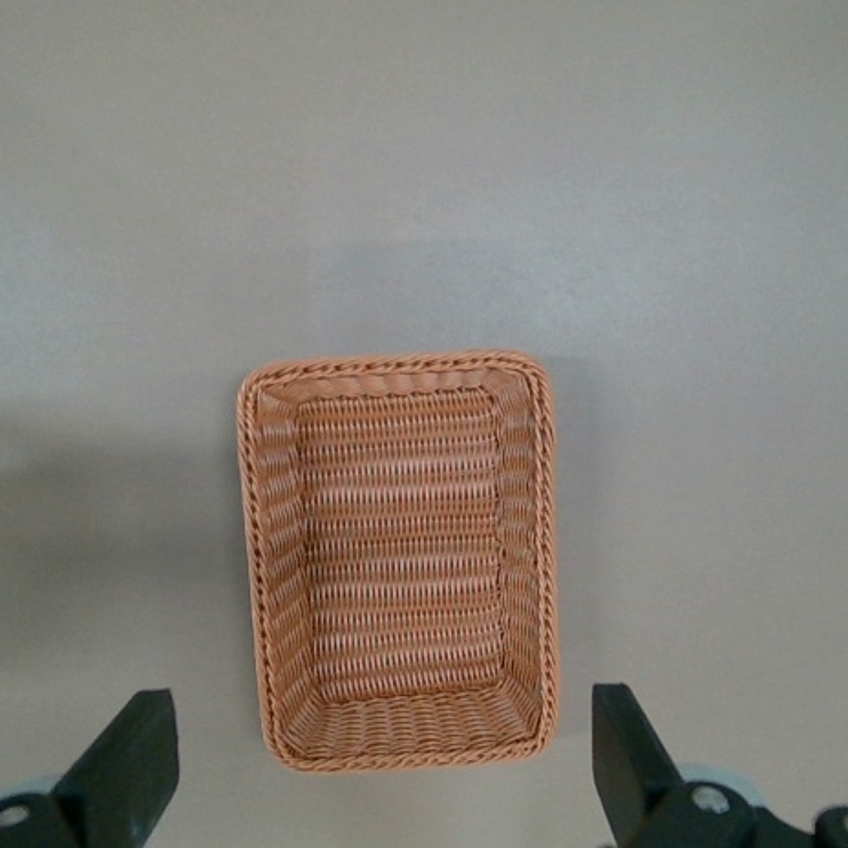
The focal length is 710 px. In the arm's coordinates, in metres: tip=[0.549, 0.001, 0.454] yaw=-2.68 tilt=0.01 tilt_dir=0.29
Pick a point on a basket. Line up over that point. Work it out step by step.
Basket: at (397, 474)
Where the gripper would land: (419, 451)
Gap right in the image ~ -0.020 m
Gap up in the image ~ -0.019 m
Image right, in the arm's axes = (cos(yaw), sin(yaw)) = (cos(-2.68), sin(-2.68)) = (-0.895, -0.445)
Image up, in the arm's axes = (-sin(yaw), cos(yaw)) = (0.445, -0.895)
Move = gap right * image right + gap up * image up = -0.020 * (-0.895, -0.445) + (-0.019) * (0.445, -0.895) = (0.009, 0.026) m
Goal = tip + move = (0.549, 0.001) + (0.009, 0.026) = (0.558, 0.027) m
Distance to move = sqrt(0.009**2 + 0.026**2) = 0.028 m
Lined up before the move (within 0.02 m)? 0.028 >= 0.02, so no
